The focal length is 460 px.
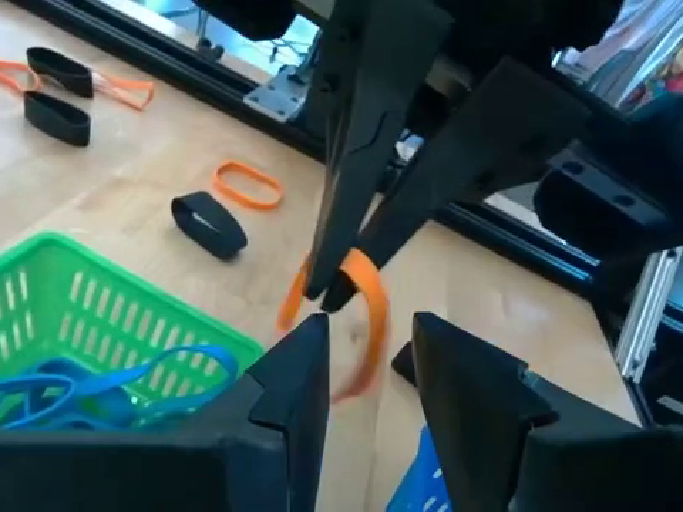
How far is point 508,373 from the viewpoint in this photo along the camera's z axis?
74 mm

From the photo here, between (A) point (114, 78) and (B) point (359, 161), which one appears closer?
(B) point (359, 161)

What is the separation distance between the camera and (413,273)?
0.407 metres

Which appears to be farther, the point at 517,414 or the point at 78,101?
the point at 78,101

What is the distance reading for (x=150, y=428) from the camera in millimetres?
188

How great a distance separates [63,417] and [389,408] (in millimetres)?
179

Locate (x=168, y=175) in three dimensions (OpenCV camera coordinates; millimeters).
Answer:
(-136, -63, 359)

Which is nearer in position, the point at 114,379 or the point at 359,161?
the point at 359,161

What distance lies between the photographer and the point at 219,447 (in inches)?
1.38

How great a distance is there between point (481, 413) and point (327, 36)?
112mm

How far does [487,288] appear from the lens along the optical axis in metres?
0.444

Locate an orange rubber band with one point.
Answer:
(363, 326)

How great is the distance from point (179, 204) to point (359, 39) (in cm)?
21.7

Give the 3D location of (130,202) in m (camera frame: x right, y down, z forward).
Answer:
(-0.148, -0.037, 0.317)

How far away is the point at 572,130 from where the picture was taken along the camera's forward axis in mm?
121

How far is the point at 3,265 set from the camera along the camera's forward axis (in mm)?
174

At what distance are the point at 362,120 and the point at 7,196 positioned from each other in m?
0.260

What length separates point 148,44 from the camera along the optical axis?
1.627 feet
